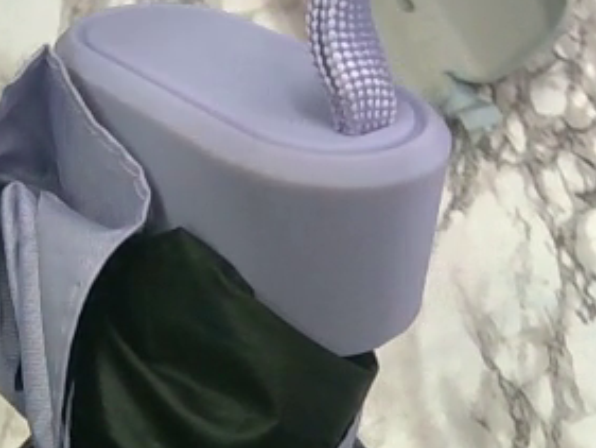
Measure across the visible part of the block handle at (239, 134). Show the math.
Actual span ≈ 4.7 cm
Opposite edges: (77, 26), (428, 260)
Span in pixels = √((428 - 77)² + (260 - 26)²) = 422 px
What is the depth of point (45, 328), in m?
0.087
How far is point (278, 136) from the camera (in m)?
0.081
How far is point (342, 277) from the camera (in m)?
0.084
